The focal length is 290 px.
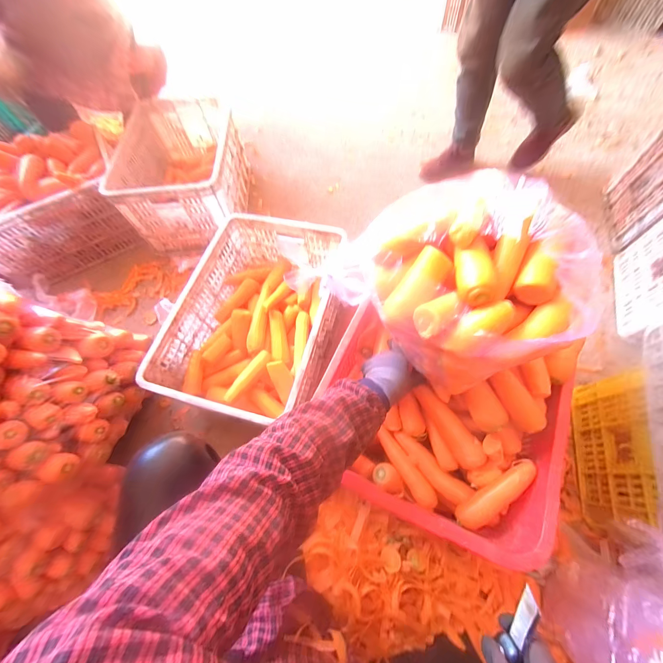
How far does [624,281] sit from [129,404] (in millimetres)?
1422

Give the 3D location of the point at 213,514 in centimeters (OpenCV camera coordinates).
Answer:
(-10.3, 15.9, 25.4)

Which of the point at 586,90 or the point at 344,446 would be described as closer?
the point at 344,446

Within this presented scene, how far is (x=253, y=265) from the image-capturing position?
0.982 metres

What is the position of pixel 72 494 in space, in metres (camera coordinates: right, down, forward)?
(-0.533, 0.336, 0.602)

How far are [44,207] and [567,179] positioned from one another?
6.220 feet

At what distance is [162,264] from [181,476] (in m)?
0.935

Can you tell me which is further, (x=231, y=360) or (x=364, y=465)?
(x=231, y=360)

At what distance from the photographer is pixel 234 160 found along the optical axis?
43.93 inches

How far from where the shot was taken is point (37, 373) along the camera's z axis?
544 millimetres

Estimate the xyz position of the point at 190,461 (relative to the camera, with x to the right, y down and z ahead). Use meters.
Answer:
(-0.211, 0.194, 0.437)

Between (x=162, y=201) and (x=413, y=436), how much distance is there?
99.9 centimetres

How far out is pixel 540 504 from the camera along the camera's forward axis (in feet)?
1.535

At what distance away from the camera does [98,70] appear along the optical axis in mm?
1075

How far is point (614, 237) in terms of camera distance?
1.030m

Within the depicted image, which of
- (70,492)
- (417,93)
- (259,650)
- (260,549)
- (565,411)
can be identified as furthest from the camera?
(417,93)

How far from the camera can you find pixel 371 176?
1.265 metres

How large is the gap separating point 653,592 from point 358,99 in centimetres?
211.4

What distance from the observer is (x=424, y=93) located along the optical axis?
1.666 metres

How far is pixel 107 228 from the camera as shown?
1.087m

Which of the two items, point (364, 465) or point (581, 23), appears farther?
point (581, 23)

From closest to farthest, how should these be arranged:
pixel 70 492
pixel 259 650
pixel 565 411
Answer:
pixel 259 650, pixel 565 411, pixel 70 492

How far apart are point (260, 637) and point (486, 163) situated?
63.30 inches
